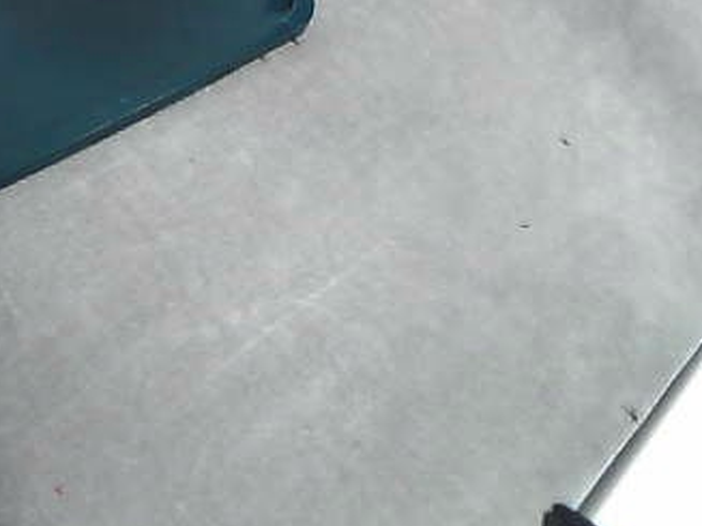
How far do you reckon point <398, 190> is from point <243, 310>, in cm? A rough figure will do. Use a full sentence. Measured point to point, point <398, 190> and point <243, 310> are 12 cm apart.
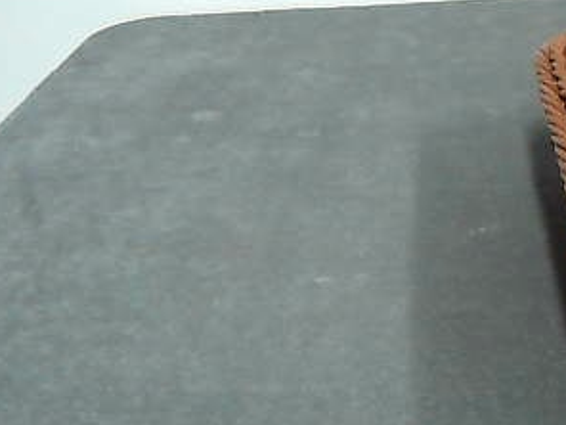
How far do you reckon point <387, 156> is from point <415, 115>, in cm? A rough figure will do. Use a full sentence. Measured point to point, point <387, 156> and point <415, 115> are 6 cm apart.
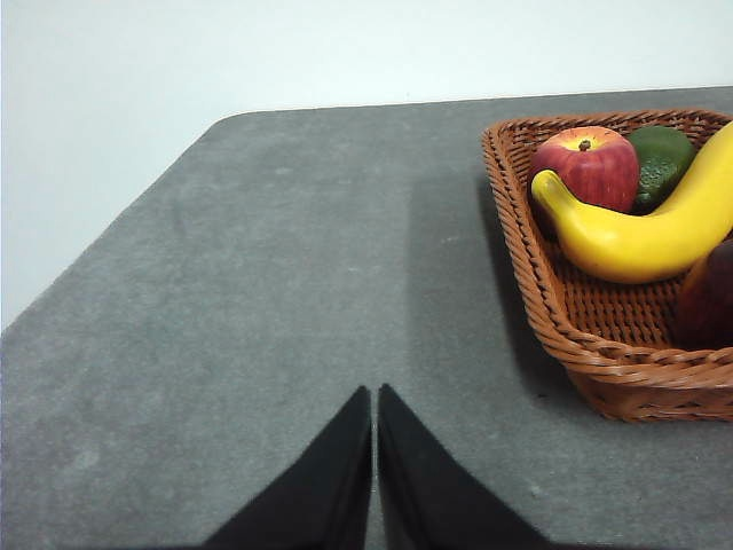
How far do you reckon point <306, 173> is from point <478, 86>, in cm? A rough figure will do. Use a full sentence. Measured point to point, point <306, 173> and point <478, 86> are 30 cm apart.
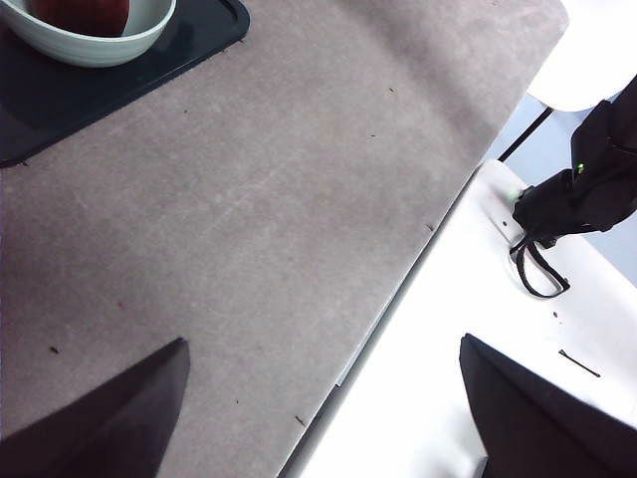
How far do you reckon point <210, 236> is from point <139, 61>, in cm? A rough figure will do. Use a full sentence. Measured point to point, point <210, 236> and point <139, 61> are 15 cm apart.
